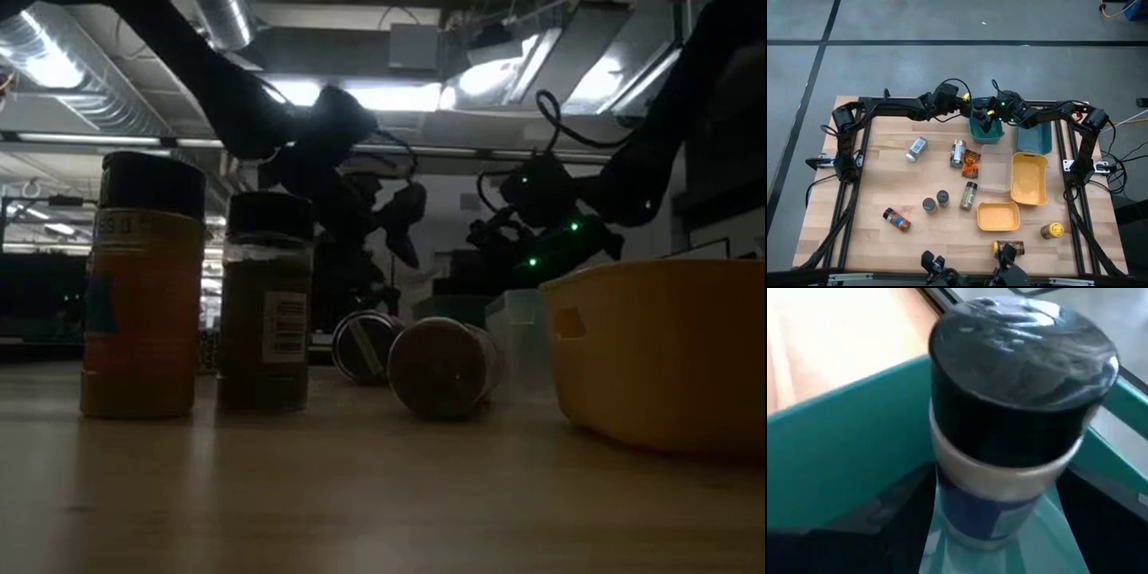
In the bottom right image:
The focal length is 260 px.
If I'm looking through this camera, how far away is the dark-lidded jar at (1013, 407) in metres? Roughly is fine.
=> About 0.05 m.
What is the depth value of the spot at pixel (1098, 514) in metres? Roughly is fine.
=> About 0.07 m.
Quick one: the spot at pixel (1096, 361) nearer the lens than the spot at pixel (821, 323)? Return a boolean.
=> True
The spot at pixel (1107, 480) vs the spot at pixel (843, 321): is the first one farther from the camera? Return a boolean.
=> False
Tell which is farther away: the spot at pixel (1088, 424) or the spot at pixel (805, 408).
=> The spot at pixel (805, 408).
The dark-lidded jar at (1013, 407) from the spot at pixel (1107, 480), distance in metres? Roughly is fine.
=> About 0.05 m.
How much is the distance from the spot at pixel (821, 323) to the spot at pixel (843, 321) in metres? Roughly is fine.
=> About 0.02 m.
